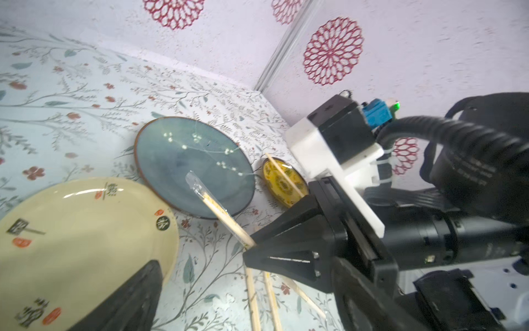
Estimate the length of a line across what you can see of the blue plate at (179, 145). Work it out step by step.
True size ~ 19.8 cm
Opposite edges: (135, 140), (253, 195)
Apparent size = sqrt((253 - 135)**2 + (195 - 140)**2) = 130 px
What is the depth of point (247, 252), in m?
0.163
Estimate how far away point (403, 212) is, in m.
0.148
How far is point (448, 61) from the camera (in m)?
0.495
